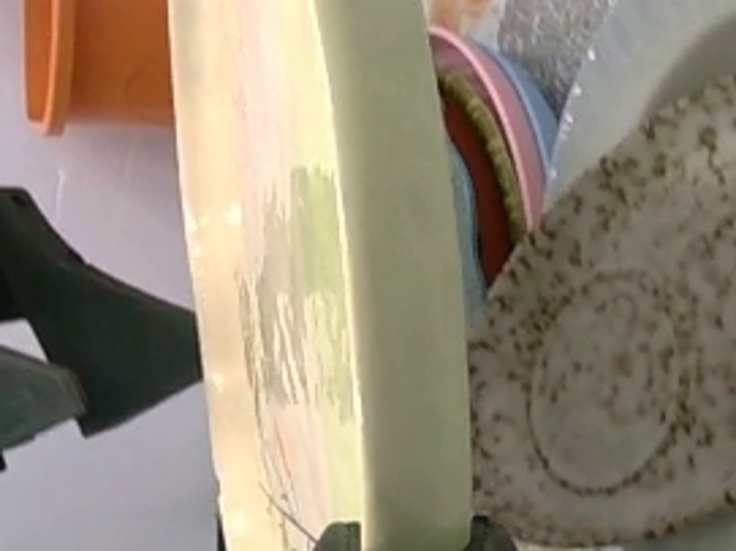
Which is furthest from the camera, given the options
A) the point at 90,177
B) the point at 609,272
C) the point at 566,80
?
the point at 90,177

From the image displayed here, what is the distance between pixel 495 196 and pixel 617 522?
0.14 metres

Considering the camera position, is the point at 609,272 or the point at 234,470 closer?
the point at 234,470

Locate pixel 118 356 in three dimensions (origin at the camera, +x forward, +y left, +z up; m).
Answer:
(0.392, 0.090, -0.030)

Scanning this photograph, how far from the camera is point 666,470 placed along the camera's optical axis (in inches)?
11.05

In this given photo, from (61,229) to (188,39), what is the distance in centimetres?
63.7

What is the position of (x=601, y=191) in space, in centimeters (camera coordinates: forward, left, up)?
(32.1, -7.0, 2.5)

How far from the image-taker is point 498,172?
1.284 ft

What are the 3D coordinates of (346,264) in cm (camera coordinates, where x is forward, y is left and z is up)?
(11.8, 0.2, 0.1)

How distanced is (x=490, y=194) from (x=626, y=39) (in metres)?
0.09

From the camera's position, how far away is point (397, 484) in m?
0.12

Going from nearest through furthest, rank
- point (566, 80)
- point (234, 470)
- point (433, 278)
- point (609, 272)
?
point (433, 278) < point (234, 470) < point (609, 272) < point (566, 80)

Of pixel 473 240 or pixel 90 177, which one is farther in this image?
pixel 90 177

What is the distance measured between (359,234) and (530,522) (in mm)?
214

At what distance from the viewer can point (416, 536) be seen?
0.395ft

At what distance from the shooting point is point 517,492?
0.33 metres

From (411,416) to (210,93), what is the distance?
173mm

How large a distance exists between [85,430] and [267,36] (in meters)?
0.24

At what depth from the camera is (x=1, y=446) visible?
0.952ft

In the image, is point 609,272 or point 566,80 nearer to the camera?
point 609,272

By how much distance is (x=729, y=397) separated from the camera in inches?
10.57

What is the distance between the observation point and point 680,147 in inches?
11.82

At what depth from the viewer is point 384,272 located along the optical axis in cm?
11.7
